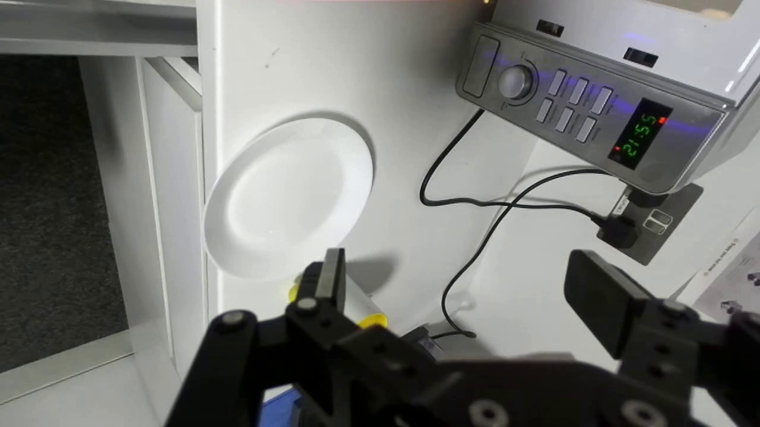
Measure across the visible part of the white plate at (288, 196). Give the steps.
Physical size ≈ 19.4 cm
Edges: (219, 267), (355, 132)
Apparent size = √((355 − 219)² + (267 − 132)²) = 192 px
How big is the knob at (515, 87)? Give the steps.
Physical size ≈ 3.2 cm
Edges: (515, 66), (515, 99)
Apparent size = 99 − 66 = 33 px
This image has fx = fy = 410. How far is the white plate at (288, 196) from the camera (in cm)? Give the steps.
Distance from the camera = focal length × physical size ÷ apparent size = 410 × 19.4 ÷ 192 = 41.4 cm
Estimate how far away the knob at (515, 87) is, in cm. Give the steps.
Distance from the camera = focal length × physical size ÷ apparent size = 410 × 3.2 ÷ 33 = 39.8 cm
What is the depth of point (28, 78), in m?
0.949
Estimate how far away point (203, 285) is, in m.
0.472
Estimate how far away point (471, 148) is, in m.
0.593
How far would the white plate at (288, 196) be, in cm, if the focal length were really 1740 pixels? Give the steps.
Distance from the camera = focal length × physical size ÷ apparent size = 1740 × 19.4 ÷ 192 = 175.8 cm
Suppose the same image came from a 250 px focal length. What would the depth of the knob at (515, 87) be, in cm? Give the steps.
Distance from the camera = focal length × physical size ÷ apparent size = 250 × 3.2 ÷ 33 = 24.2 cm
